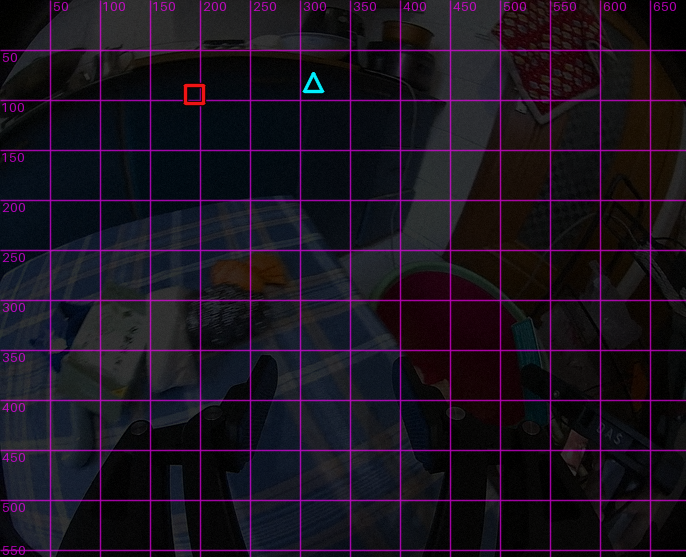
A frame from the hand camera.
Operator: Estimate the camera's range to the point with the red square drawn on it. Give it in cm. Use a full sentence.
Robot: The image puts the point with the red square drawn on it at a depth of 36.7 cm.
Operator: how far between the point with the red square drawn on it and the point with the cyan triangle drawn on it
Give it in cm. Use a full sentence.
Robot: The distance from the point with the red square drawn on it to the point with the cyan triangle drawn on it is 32.2 cm.
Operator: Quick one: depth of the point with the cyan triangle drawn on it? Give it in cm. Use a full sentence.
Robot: Relative to the camera, the point with the cyan triangle drawn on it sits at a depth of 53.6 cm.
